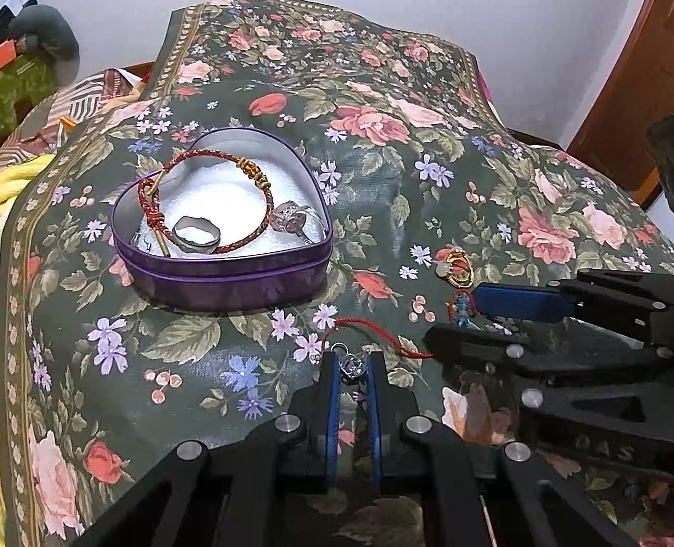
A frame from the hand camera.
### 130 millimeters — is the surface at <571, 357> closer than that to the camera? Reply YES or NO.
YES.

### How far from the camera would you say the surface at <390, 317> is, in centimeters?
14.5

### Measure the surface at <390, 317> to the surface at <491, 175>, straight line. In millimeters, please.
152

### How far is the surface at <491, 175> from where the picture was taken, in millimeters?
217

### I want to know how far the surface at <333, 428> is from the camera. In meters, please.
0.077

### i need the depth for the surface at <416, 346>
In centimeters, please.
13.9

